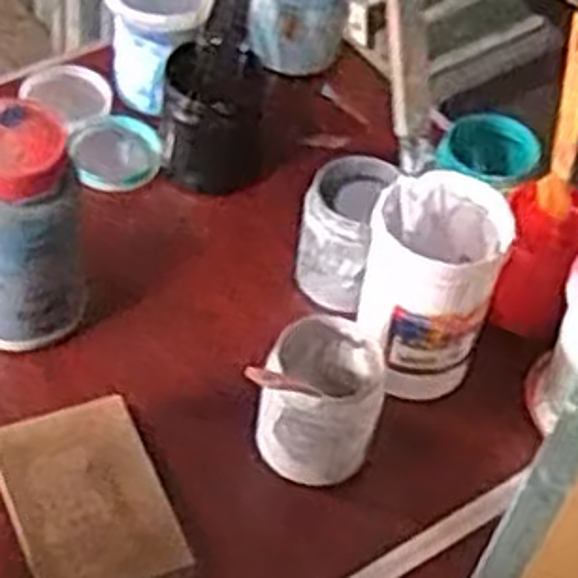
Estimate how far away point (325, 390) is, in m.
0.820
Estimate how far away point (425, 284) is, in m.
0.847
